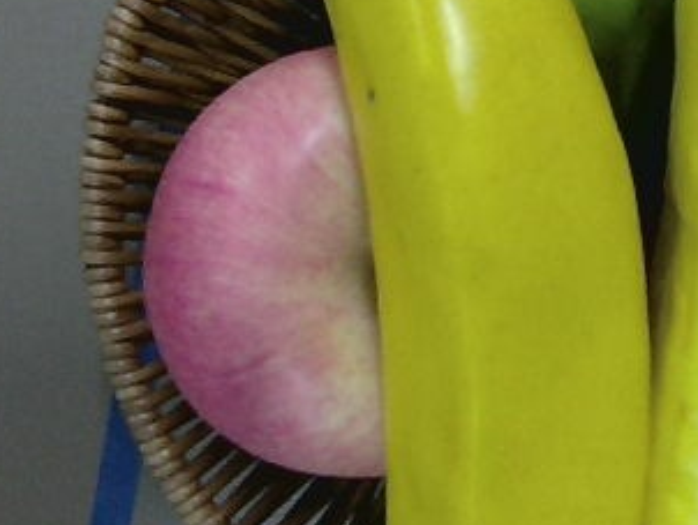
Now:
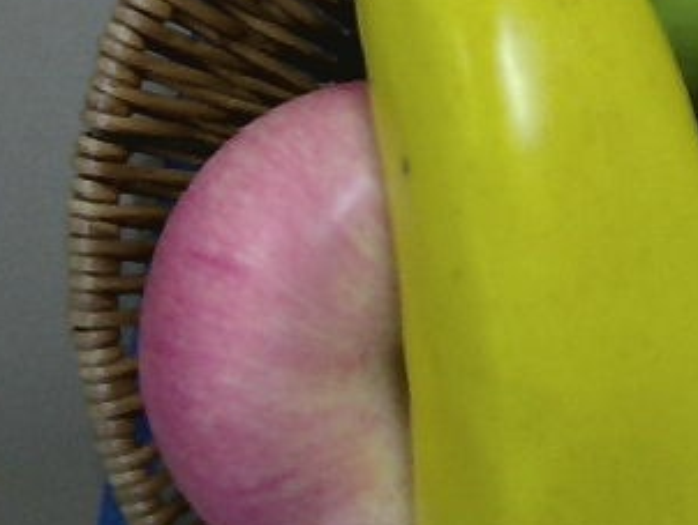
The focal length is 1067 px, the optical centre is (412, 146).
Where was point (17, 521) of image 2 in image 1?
[29, 452]
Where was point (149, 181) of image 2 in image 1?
[147, 141]
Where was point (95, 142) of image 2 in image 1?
[103, 107]
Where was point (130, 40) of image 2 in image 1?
[132, 21]
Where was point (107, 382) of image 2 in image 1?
[114, 311]
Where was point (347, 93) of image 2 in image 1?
[314, 54]
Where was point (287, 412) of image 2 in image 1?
[268, 305]
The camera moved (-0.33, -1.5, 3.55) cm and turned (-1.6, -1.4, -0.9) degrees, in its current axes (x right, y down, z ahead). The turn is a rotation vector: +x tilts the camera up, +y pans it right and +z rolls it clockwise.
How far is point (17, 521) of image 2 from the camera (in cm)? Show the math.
Match in image 1: (29, 452)
Lens distortion: small
Without the rotation = (29, 452) rotated by (1.6, 1.4, 0.9) degrees = (56, 412)
Parallax in y = 412 − 521 = -109 px
Pixels from centre = 412 − 146 = 266 px
Depth = (focal length × move down − pixels from centre × move ahead) ÷ parallax = (1067 × (-1.5) − 266 × 3.55) ÷ (-109) = (-1600.5 − 944.3) ÷ (-109) = -2544.8 ÷ (-109) = 23.3 cm
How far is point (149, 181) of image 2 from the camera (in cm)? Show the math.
Match in image 1: (147, 141)
Lens distortion: small
Without the rotation = (147, 141) rotated by (1.6, 1.4, 0.9) degrees = (175, 107)
Parallax in y = 107 − 181 = -74 px
Pixels from centre = 107 − 146 = -39 px
Depth = (focal length × move down − pixels from centre × move ahead) ÷ parallax = (1067 × (-1.5) − (-39) × 3.55) ÷ (-74) = (-1600.5 − (-138.45)) ÷ (-74) = -1462.05 ÷ (-74) = 19.8 cm
